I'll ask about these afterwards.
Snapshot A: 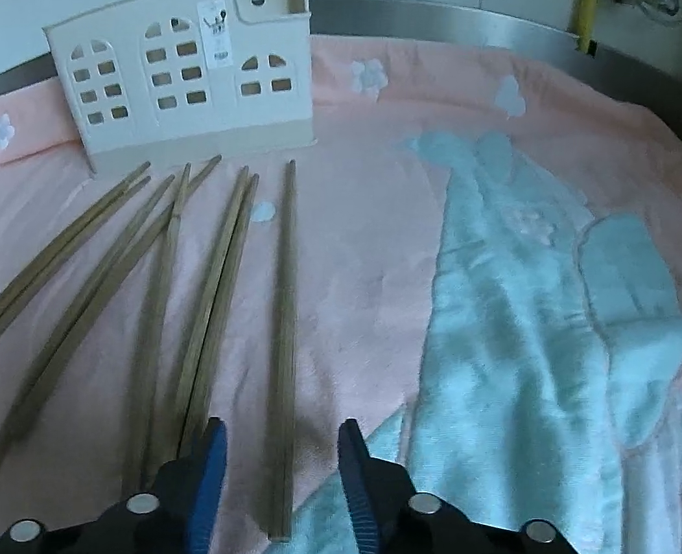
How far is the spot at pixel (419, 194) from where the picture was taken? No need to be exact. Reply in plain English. Somewhere near 254 mm.
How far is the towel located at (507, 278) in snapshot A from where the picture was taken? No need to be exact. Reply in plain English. Around 194 mm.
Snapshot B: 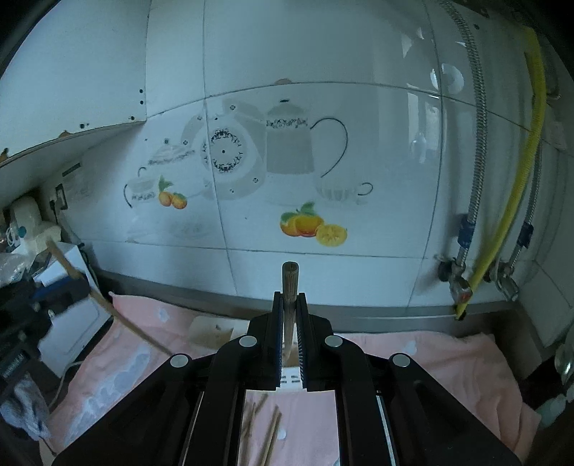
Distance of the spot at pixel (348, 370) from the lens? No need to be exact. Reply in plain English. Its depth is about 62 mm.
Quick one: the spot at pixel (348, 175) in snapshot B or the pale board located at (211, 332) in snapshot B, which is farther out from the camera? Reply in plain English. Farther: the pale board located at (211, 332) in snapshot B
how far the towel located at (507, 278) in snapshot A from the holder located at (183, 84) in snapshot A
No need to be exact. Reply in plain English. I get 243 mm.
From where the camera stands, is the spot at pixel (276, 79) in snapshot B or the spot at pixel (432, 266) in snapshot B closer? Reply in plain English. The spot at pixel (276, 79) in snapshot B is in front.
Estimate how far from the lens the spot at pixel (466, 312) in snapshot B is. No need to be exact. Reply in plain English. The camera is 315 mm from the spot at pixel (466, 312) in snapshot B.
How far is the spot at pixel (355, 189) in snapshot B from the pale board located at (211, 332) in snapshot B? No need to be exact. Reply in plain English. Best guess: 321 mm.
